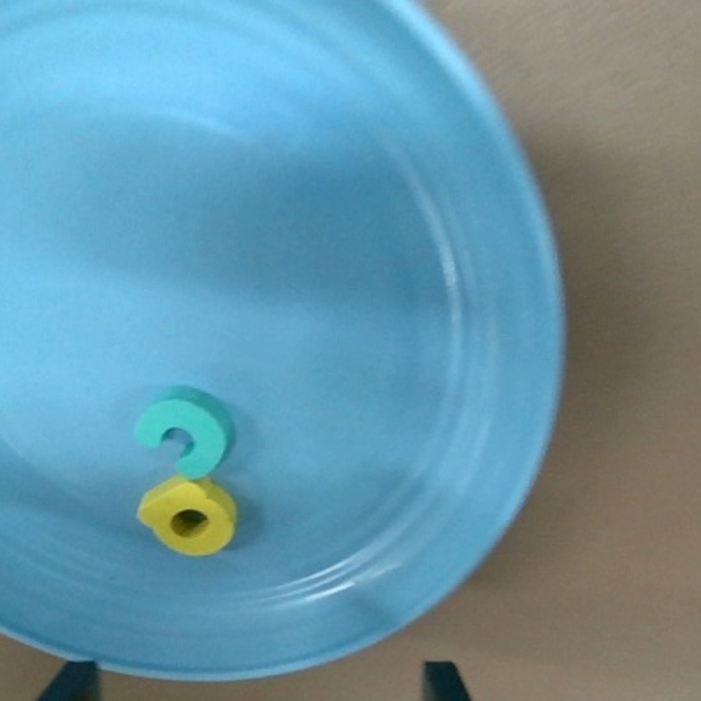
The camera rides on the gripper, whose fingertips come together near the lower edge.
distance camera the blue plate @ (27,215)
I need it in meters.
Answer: Close to 0.163 m.
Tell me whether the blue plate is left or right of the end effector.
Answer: Pretty sure it's left.
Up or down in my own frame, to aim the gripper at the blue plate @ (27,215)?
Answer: Move up.
